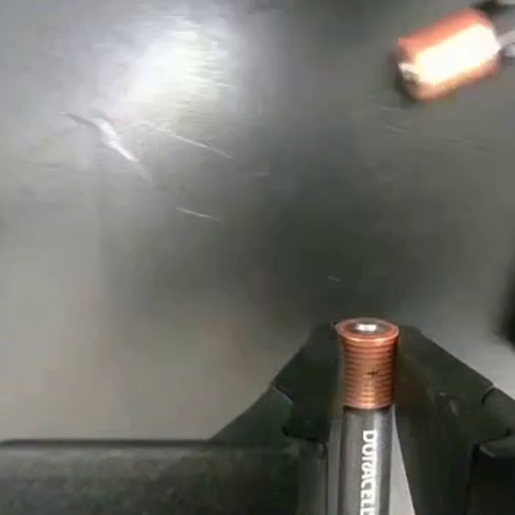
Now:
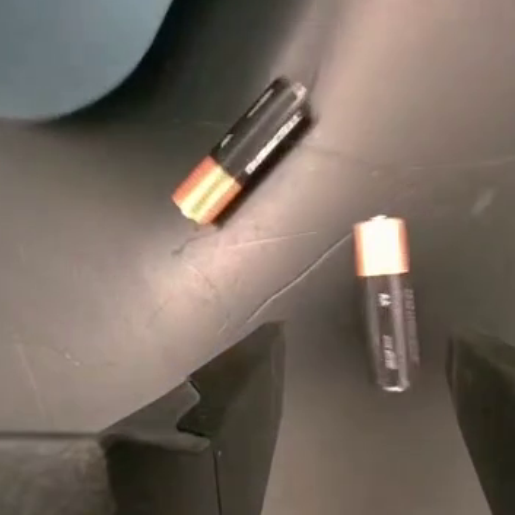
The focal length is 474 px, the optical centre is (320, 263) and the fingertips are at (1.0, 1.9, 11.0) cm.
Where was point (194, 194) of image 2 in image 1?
[438, 49]
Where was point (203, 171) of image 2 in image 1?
[459, 26]
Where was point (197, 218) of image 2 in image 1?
[428, 83]
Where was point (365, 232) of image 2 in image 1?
out of view
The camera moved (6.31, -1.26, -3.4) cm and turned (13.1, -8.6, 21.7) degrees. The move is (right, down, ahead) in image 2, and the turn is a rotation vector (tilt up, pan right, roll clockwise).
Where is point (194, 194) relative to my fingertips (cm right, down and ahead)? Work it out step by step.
Match in image 1: (438, 49)
Lens distortion: small
Without the rotation = (438, 49) rotated by (-13.1, 8.6, -21.7) degrees = (437, 123)
Parallax in x = 437 - 194 = 243 px
Pixels from centre = 437 - 320 = 117 px
Depth = (focal length * move right - pixels from centre * move ahead) / parallax = (474 * 6.31 - 117 * (-3.4)) / 243 = (2990.94 - (-397.8)) / 243 = 3388.74 / 243 = 13.9 cm
Right of the camera = (x - centre x) * depth / focal length = (194 - 320) * 13.9 / 474 = -3.7 cm
Down from the camera = (y - centre y) * depth / focal length = (194 - 263) * 13.9 / 474 = -2.0 cm
From the fingertips = (right, down, depth) - fingertips = (-3.7, -2.0, 13.9) - (1.0, 1.9, 11.0) = (-4.7, -3.9, 2.9) cm
Between the fingers? no
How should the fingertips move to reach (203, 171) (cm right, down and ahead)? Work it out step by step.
Match in image 1: (459, 26)
Lens distortion: small
Without the rotation = (459, 26) rotated by (-13.1, 8.6, -21.7) degrees = (447, 96)
Parallax in x = 447 - 203 = 244 px
Pixels from centre = 447 - 320 = 127 px
Depth = (focal length * move right - pixels from centre * move ahead) / parallax = (474 * 6.31 - 127 * (-3.4)) / 244 = (2990.94 - (-431.8)) / 244 = 3422.74 / 244 = 14.0 cm
Right of the camera = (x - centre x) * depth / focal length = (203 - 320) * 14.0 / 474 = -3.5 cm
Down from the camera = (y - centre y) * depth / focal length = (171 - 263) * 14.0 / 474 = -2.7 cm
From the fingertips = (right, down, depth) - fingertips = (-3.5, -2.7, 14.0) - (1.0, 1.9, 11.0) = (-4.5, -4.6, 3.0) cm
Between the fingers? no
